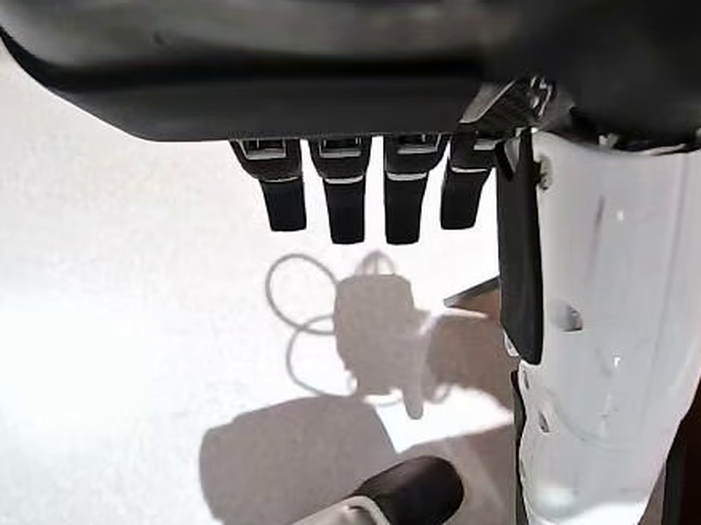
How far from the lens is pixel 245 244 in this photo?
569 mm

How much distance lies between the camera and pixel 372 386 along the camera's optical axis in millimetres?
515

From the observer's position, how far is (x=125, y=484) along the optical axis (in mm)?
496

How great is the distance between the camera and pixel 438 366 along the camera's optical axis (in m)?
0.52

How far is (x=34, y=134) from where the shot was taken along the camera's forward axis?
0.62 metres

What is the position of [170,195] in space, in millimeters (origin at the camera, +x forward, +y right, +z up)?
(590, -201, 75)

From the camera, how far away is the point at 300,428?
50.4cm

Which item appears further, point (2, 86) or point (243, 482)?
point (2, 86)

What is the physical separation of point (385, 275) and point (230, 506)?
0.891ft

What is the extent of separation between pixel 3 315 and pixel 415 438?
0.44 m

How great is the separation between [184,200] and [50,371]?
0.727ft

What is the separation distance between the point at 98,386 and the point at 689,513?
592mm

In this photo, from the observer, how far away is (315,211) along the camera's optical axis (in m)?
0.58

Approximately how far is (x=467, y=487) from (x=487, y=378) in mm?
105

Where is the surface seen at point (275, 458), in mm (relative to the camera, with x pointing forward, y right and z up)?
(496, -72, -189)

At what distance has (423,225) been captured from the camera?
0.57 m

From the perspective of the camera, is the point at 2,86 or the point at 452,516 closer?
the point at 452,516

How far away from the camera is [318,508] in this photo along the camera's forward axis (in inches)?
19.00

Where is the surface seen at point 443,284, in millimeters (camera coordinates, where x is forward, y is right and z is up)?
(550, 100, -24)

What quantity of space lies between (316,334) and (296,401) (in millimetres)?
70
